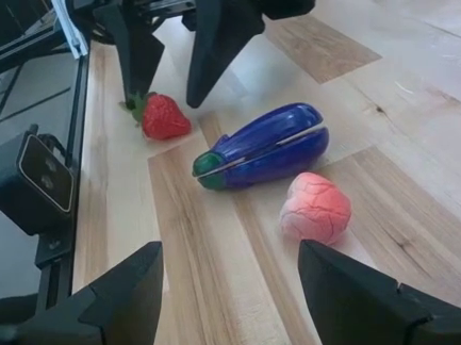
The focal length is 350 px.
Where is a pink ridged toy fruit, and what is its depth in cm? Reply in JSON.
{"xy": [317, 207], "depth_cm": 14.0}
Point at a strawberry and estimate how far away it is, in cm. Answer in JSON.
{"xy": [157, 112], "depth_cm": 24.5}
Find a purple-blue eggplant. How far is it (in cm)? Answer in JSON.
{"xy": [275, 148], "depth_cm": 17.4}
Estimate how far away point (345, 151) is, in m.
0.187
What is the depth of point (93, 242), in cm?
20.5
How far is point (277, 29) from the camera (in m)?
0.318
